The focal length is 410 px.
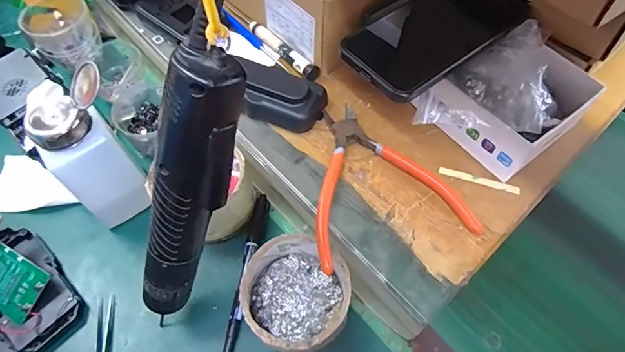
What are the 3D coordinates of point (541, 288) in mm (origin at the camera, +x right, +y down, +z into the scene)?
(225, 109, 411)

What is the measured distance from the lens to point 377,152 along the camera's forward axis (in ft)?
1.158

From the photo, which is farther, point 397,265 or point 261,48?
point 261,48

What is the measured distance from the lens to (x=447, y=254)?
1.020ft

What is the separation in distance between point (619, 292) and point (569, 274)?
43mm

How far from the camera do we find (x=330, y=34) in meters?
0.364

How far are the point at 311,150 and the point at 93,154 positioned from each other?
0.172 meters

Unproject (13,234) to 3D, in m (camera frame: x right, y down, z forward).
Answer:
(-0.266, 0.052, 0.374)

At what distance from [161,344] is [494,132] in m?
0.315

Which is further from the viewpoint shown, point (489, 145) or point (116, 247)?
point (116, 247)

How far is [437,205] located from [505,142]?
0.074 m

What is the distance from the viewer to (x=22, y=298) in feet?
1.092

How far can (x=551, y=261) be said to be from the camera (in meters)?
0.417

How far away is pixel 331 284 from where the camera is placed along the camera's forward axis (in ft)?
1.138

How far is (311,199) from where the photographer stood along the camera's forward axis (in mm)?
339

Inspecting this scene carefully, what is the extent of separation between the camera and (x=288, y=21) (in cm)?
38.7

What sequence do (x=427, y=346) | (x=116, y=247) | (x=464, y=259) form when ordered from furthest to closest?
1. (x=116, y=247)
2. (x=427, y=346)
3. (x=464, y=259)

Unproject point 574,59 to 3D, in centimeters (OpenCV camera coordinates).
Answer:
(22.6, -10.1, 35.0)

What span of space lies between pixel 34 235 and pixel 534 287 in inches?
18.67

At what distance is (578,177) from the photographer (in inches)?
17.17

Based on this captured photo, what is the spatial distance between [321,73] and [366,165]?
10.8 centimetres

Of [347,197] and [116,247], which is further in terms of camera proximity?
[116,247]

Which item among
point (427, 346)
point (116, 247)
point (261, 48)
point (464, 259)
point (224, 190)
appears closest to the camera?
point (224, 190)
